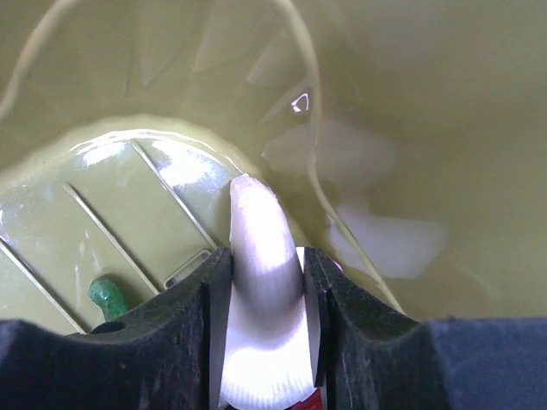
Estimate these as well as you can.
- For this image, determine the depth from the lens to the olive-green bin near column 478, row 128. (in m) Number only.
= 0.078
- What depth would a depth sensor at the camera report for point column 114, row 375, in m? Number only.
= 0.049
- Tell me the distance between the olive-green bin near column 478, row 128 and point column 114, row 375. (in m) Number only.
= 0.080
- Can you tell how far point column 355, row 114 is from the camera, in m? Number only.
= 0.102
